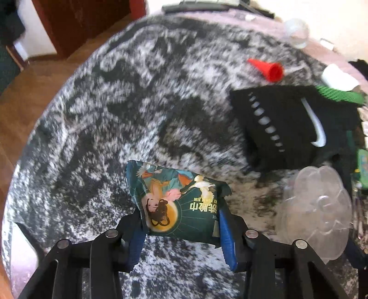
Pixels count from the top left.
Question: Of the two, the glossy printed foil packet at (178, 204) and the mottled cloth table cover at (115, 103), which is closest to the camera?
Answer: glossy printed foil packet

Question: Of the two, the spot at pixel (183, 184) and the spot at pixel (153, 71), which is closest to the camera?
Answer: spot at pixel (183, 184)

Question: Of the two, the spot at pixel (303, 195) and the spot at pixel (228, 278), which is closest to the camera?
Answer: spot at pixel (228, 278)

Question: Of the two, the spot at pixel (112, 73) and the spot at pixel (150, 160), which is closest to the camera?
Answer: spot at pixel (150, 160)

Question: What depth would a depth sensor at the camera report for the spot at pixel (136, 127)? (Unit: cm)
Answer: 15.2

